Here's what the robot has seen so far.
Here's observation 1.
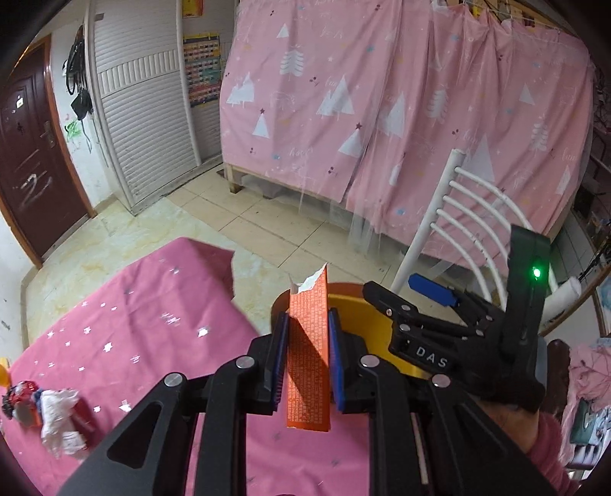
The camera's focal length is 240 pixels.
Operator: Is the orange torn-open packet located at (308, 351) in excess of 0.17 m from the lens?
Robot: No.
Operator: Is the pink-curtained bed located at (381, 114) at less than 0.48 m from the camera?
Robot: No.
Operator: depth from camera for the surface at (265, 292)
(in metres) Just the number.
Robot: 1.136
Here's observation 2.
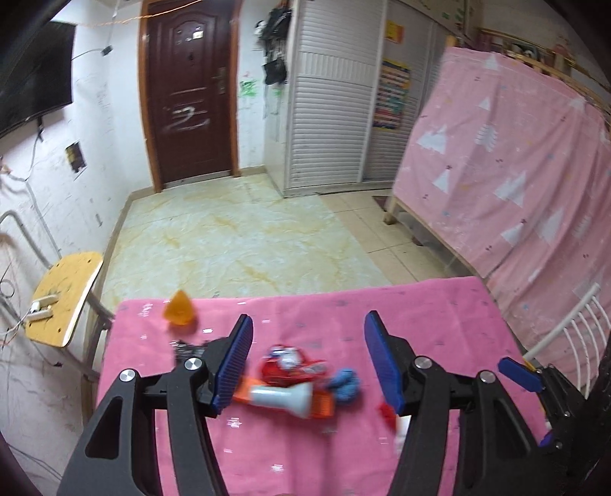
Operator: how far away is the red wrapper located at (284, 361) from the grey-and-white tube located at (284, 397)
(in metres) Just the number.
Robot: 0.036
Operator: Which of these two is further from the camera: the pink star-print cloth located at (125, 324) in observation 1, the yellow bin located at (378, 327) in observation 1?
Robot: yellow bin
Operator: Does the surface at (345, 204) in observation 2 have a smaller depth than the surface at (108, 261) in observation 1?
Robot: No.
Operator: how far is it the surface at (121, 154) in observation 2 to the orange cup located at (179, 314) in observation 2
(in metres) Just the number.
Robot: 2.312
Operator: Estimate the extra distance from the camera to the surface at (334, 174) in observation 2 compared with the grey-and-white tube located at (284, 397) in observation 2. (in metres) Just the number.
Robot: 1.822
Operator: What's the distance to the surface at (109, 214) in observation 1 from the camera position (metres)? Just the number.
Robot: 1.566
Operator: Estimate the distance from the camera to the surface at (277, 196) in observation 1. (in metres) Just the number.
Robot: 1.597
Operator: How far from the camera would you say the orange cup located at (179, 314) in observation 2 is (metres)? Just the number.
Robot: 0.231
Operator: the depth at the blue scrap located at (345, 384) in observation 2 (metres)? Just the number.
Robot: 0.194
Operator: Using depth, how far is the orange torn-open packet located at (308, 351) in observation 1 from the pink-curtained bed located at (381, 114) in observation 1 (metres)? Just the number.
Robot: 1.105
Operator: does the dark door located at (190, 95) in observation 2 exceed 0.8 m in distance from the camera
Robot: Yes.
